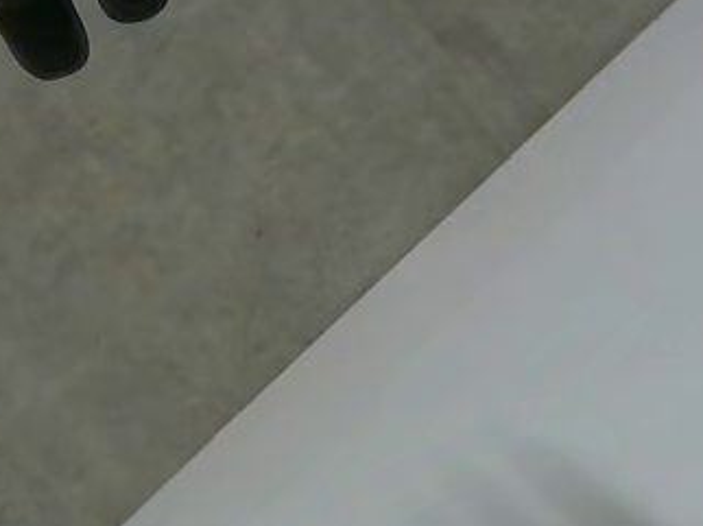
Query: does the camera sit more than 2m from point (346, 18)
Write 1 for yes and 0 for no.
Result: 0
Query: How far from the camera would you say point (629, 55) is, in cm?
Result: approx. 73.1cm
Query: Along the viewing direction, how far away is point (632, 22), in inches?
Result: approx. 29.8in
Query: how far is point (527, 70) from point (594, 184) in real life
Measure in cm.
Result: approx. 21.2cm
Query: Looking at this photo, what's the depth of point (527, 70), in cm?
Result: approx. 74.3cm
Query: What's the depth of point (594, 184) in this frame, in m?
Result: approx. 0.564m
